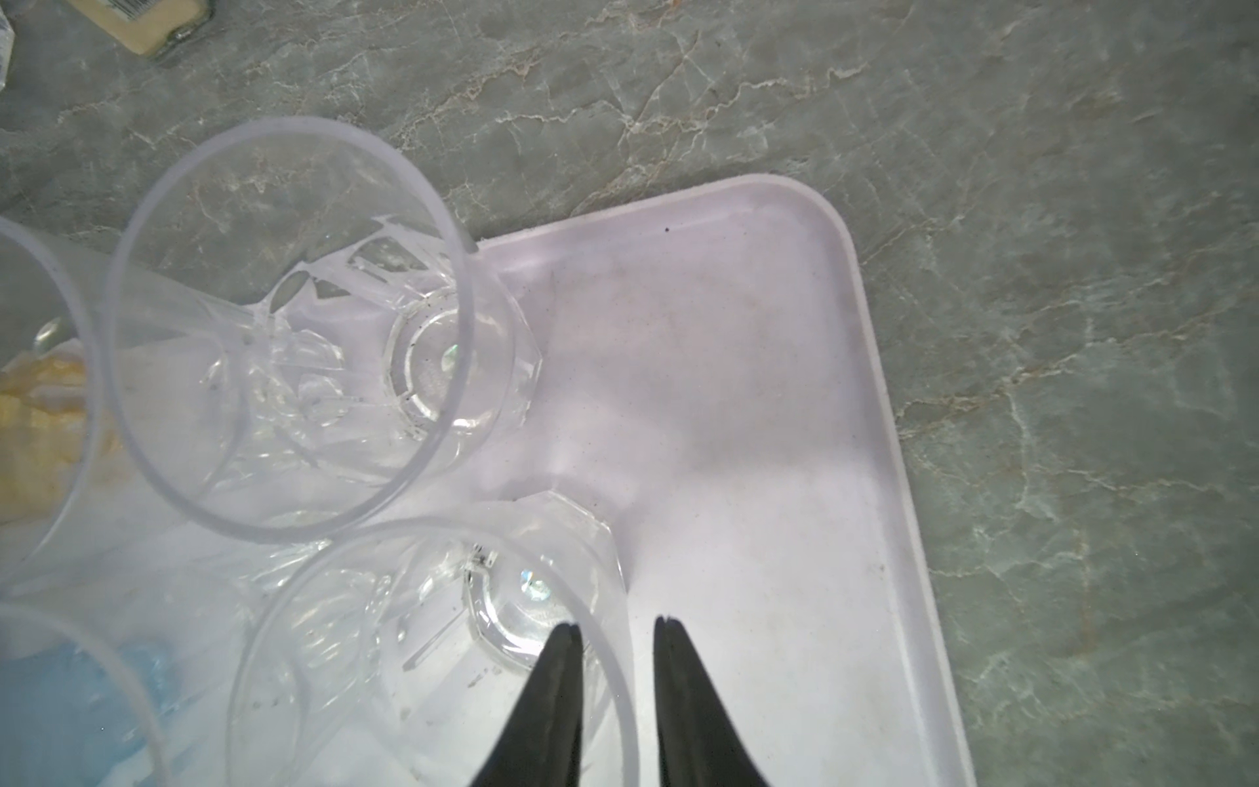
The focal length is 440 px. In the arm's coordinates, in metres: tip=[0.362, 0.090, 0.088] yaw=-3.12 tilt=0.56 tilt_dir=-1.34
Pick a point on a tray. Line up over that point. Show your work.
Tray: pixel (710, 424)
Going straight down, the gripper lands at: (636, 545)
Gap right in the image ≈ 0.030 m
Gap up in the image ≈ 0.043 m
Image right, in the arm's axes = (cos(yaw), sin(yaw)) = (cos(-3.12), sin(-3.12)) = (-1.000, -0.022)
Image up, in the arm's axes = (-sin(yaw), cos(yaw)) = (0.022, -1.000)
Move = gap right × image right + gap up × image up = 0.030 × (-1.000, -0.022) + 0.043 × (0.022, -1.000) = (-0.029, -0.044) m
Target = tip + move = (0.362, 0.090) + (-0.029, -0.044) = (0.333, 0.046) m
Distance to move = √((-0.029)² + (-0.044)²) = 0.053 m
Lined up already (within 0.02 m)? 0.053 ≥ 0.02, so no
